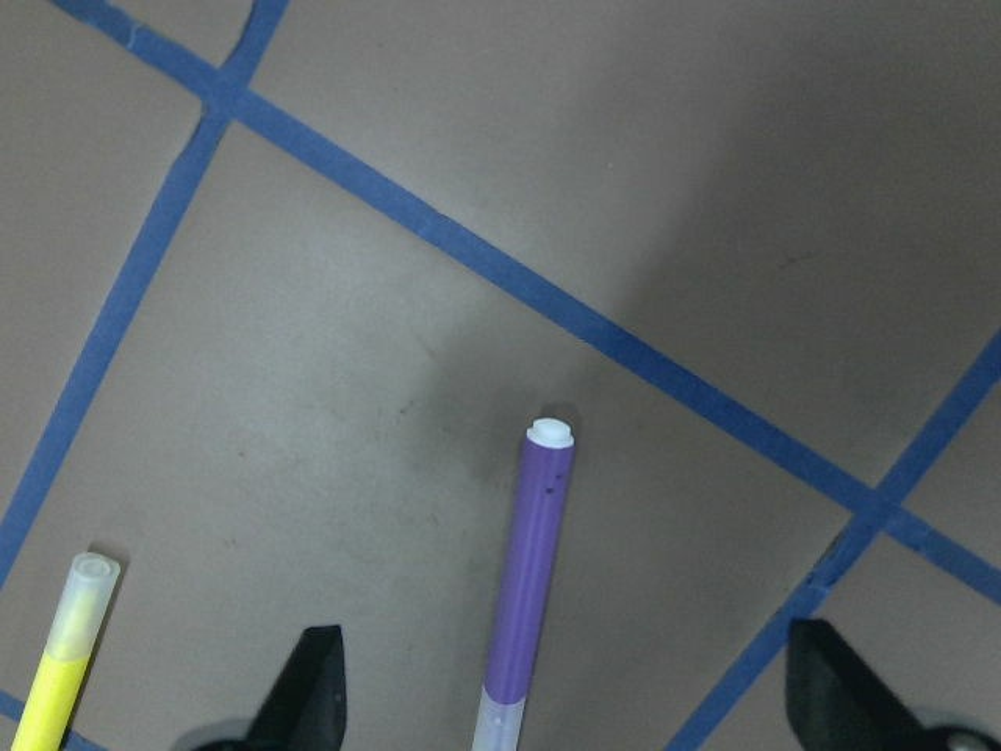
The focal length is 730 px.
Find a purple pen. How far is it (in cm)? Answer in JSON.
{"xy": [548, 452], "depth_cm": 22.3}
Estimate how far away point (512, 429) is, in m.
0.236
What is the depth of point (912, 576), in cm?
23.9
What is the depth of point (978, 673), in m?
0.246
